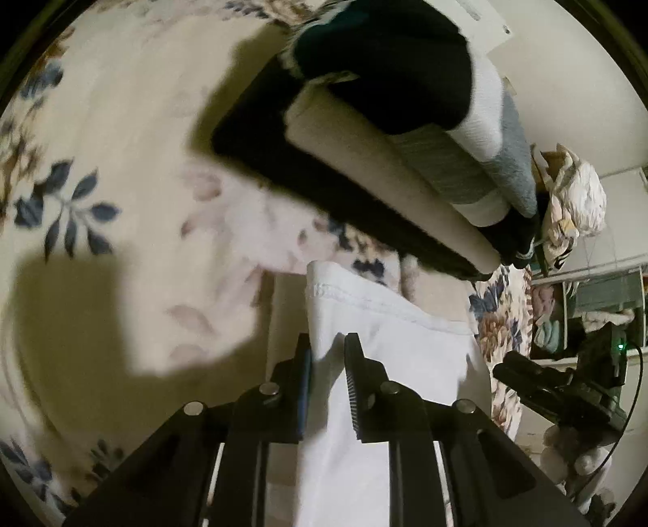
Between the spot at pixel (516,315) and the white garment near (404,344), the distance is 35.9 cm.
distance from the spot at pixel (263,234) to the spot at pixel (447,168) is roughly 11.5 cm
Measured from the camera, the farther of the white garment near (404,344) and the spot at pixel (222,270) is the white garment near (404,344).
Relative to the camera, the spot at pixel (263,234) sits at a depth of 14.0 cm.
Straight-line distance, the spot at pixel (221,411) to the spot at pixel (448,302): 23.5 cm.
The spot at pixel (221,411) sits 7.0 cm from the camera.
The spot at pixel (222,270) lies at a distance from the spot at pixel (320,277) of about 5.2 cm.
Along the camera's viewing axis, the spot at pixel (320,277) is 13.3 cm out.
